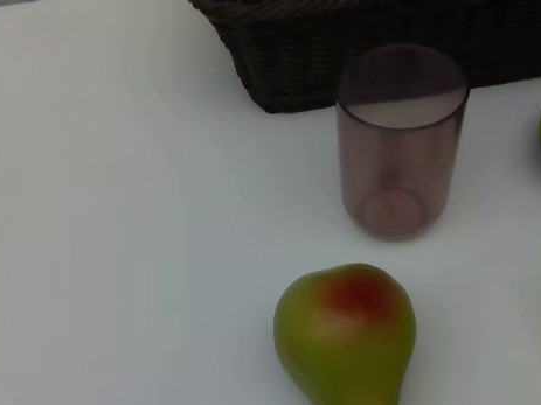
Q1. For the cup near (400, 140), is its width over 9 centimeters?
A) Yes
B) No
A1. B) No

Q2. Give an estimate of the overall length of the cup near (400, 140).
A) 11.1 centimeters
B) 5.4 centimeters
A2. A) 11.1 centimeters

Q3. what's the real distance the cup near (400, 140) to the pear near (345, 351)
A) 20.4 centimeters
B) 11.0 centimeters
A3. B) 11.0 centimeters

